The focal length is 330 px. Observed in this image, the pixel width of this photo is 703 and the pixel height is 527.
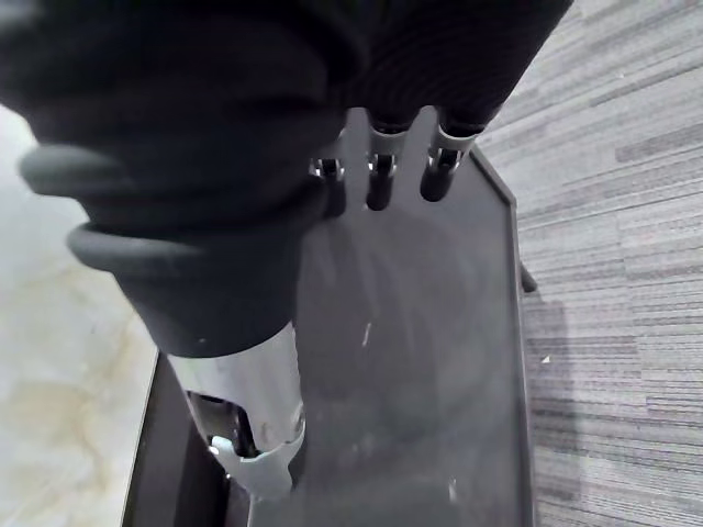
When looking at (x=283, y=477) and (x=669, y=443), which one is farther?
(x=669, y=443)

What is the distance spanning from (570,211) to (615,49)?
1.292 ft

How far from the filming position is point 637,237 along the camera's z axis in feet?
2.012

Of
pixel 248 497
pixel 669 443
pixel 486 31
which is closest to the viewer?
pixel 486 31

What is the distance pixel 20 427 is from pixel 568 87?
1.049 meters

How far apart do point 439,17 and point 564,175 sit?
858mm

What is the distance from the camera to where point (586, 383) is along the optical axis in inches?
23.47

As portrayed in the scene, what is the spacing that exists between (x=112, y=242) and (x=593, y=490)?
0.761 m

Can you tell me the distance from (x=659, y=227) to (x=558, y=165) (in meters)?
0.238

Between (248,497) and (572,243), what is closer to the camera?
(248,497)

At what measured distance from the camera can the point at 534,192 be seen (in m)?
0.764

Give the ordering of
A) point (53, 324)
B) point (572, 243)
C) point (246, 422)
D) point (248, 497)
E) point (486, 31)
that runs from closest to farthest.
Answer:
point (486, 31)
point (246, 422)
point (53, 324)
point (248, 497)
point (572, 243)

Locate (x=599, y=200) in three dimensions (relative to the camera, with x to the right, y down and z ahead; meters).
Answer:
(0.524, -0.155, 0.674)

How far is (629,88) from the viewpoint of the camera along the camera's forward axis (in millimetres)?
691

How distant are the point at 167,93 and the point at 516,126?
99.1cm

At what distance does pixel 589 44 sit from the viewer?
770 millimetres

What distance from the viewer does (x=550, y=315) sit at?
2.187 feet

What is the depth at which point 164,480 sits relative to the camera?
0.359ft

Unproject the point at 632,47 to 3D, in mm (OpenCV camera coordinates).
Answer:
(635, -501, 707)

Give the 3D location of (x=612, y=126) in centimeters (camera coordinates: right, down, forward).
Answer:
(57.2, -31.6, 69.5)

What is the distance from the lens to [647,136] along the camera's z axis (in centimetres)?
64.8

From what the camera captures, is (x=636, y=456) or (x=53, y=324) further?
(x=636, y=456)

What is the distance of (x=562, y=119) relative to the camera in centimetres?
76.8
